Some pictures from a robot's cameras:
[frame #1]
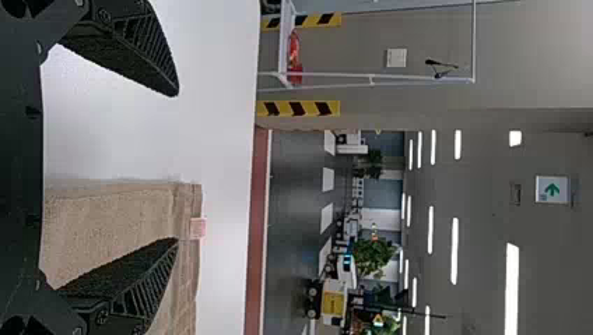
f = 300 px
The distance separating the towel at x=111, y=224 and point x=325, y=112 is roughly 76.2 in.
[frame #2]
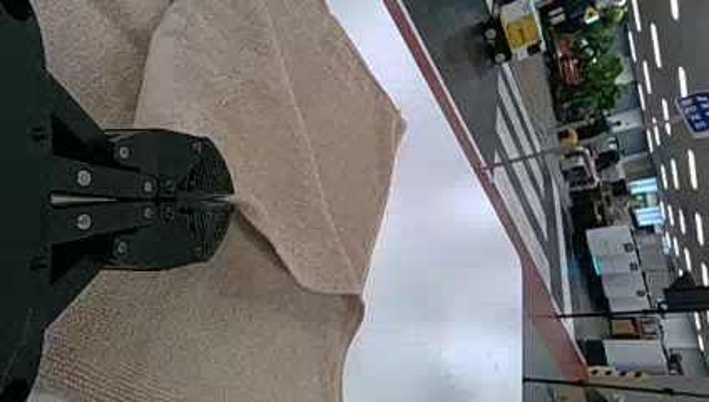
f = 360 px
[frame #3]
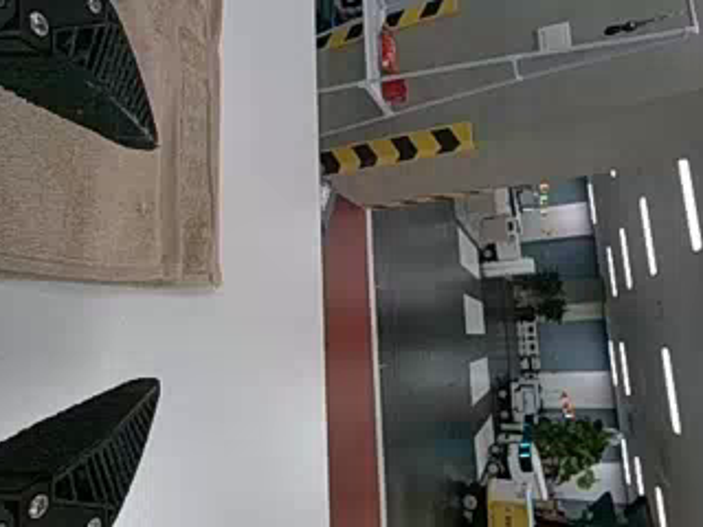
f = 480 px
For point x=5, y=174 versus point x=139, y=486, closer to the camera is point x=5, y=174.
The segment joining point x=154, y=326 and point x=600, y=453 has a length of 367.3 in.
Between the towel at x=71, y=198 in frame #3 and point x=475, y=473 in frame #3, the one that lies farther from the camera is point x=475, y=473 in frame #3.
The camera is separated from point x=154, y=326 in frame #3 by 11.0 in.
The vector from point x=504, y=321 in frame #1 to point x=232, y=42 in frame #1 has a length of 185.4 in.
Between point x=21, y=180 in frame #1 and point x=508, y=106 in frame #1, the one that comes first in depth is point x=21, y=180 in frame #1.
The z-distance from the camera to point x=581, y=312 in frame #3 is 505.0 in.
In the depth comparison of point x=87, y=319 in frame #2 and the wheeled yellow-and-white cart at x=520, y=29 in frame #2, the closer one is point x=87, y=319 in frame #2.
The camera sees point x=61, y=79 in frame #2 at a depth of 7.6 in.
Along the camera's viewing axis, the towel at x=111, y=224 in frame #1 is 10.0 in out.
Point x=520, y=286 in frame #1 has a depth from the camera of 129.7 in.
